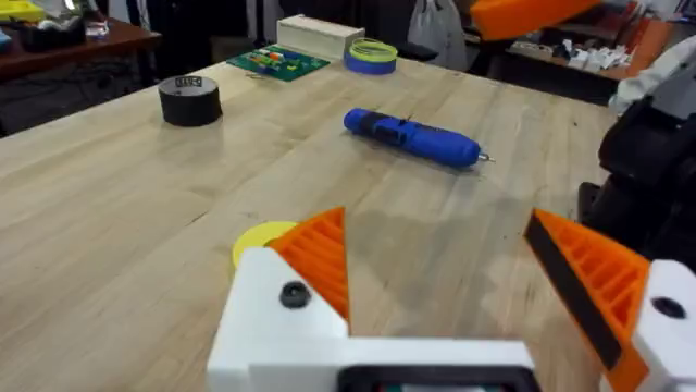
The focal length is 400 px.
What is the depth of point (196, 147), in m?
0.537
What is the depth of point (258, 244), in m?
0.375
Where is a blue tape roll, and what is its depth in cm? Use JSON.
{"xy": [372, 68], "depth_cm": 84.1}
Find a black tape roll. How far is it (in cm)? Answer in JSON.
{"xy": [191, 100], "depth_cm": 56.2}
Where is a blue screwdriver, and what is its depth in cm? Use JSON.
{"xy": [413, 137], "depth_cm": 55.8}
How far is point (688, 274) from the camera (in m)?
0.152
